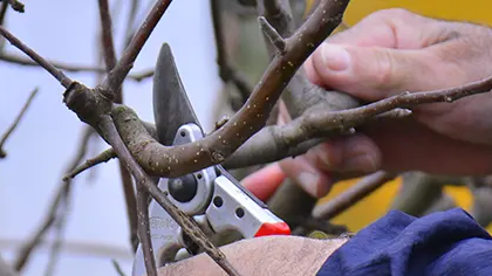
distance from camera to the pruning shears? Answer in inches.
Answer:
31.0
